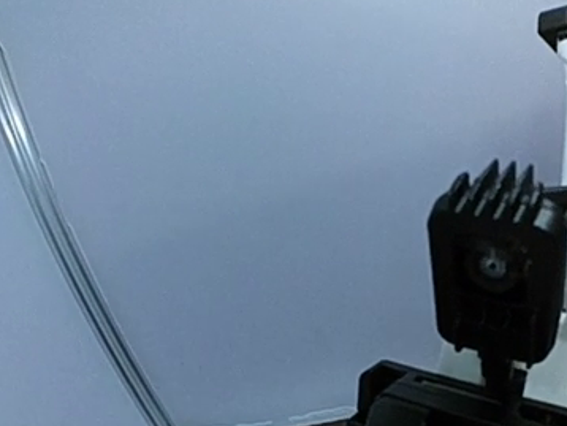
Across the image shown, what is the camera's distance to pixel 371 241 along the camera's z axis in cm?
67.8

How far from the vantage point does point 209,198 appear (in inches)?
28.98

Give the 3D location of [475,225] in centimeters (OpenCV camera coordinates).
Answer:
(4.7, 0.3, 12.6)

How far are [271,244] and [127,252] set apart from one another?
9.53 inches

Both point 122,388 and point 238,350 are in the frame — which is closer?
point 238,350

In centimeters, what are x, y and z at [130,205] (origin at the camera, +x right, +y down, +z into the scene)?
(-23.0, -1.4, 78.2)

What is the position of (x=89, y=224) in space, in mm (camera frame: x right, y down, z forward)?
(-310, 14, 817)

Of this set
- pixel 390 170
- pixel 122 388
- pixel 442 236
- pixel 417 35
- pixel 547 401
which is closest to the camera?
pixel 442 236

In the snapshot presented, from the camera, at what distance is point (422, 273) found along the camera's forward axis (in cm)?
66.8

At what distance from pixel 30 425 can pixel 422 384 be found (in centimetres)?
67.1

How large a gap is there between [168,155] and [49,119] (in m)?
0.23

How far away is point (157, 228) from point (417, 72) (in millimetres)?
427

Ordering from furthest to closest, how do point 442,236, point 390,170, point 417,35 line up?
point 390,170 > point 417,35 > point 442,236

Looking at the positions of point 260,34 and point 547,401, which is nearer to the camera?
point 547,401

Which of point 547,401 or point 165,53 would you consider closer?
point 547,401

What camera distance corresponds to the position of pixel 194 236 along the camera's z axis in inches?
29.95

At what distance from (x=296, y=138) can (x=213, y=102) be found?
12.5cm

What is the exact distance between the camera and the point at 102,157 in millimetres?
776

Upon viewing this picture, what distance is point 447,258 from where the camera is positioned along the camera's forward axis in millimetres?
135

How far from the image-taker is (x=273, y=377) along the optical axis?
2.590 feet

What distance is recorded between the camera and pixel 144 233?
0.79 meters

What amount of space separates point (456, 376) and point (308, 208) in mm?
519

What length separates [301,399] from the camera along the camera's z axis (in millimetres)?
785
